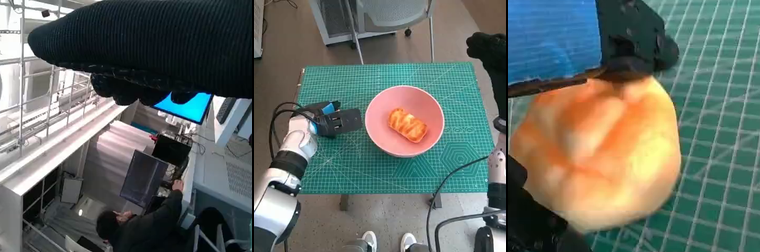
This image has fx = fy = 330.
Not the pixel distance, the real one: how far is the spot at (733, 67) from the spot at (716, 201)? Answer in m. Number only.
0.081
Out of the spot at (610, 240) and the spot at (733, 67), which is closer in?
spot at (610, 240)
Tell me if the spot at (751, 89) is nearer to the camera than 0.1 m. (Y/N)
N
